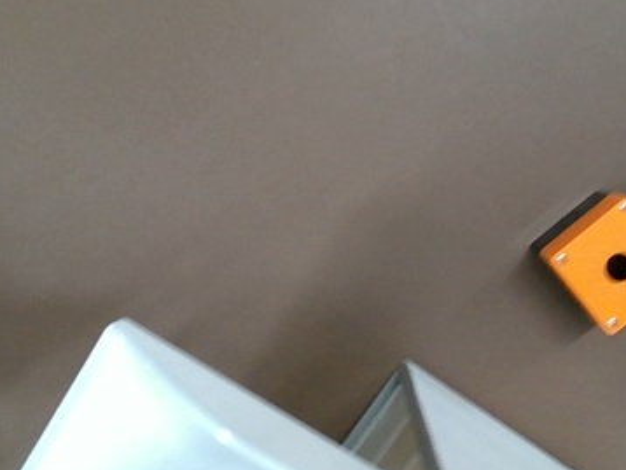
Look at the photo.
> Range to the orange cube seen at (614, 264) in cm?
roughly 48 centimeters
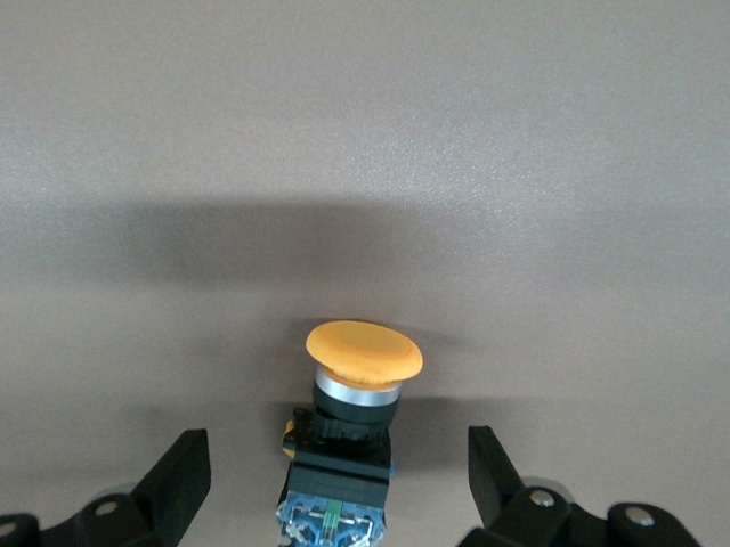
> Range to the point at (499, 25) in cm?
roughly 15 centimeters
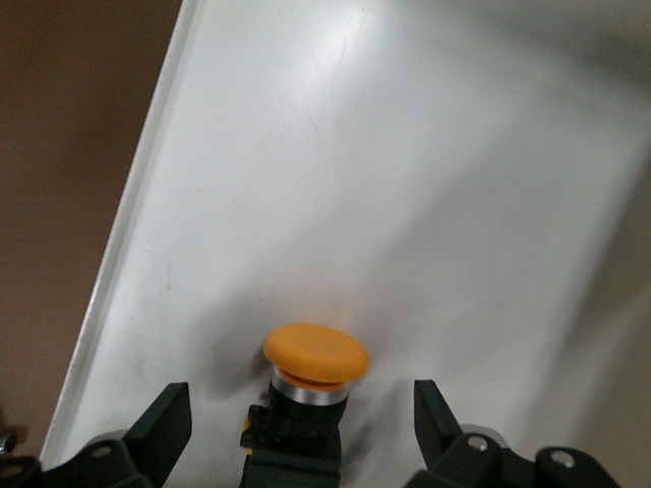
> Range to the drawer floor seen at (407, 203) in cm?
roughly 16 centimeters
